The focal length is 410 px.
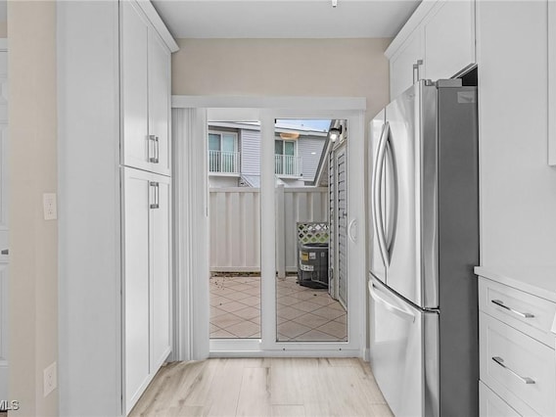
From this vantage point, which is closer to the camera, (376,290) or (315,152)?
(376,290)

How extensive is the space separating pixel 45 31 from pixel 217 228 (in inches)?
125

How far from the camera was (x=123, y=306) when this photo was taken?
6.87ft

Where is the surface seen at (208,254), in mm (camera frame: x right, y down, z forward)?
(-553, 367, 3231)

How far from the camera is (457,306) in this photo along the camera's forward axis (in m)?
1.86

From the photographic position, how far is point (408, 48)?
2.77m

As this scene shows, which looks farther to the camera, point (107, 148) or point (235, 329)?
point (235, 329)

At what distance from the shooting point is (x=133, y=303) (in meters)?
2.24

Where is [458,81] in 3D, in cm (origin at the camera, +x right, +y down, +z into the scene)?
(80, -56, 186)

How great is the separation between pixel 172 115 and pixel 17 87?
1.39m

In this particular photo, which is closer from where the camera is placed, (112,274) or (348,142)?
(112,274)

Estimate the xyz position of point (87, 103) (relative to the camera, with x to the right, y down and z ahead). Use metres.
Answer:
(-0.95, -0.52, 2.02)

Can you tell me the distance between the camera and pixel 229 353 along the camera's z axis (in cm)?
320

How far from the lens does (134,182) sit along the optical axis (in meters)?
2.26

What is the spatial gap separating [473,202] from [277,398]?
1.62 metres

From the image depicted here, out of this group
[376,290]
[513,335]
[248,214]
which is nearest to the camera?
[513,335]

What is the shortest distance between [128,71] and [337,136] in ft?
5.57

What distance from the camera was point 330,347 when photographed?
10.7ft

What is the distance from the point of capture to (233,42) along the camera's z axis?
10.4ft

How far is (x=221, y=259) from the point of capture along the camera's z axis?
4.83 metres

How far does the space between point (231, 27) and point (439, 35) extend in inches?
57.5

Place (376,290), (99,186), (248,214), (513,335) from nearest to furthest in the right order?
(513,335) < (99,186) < (376,290) < (248,214)

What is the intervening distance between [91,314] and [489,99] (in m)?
2.14
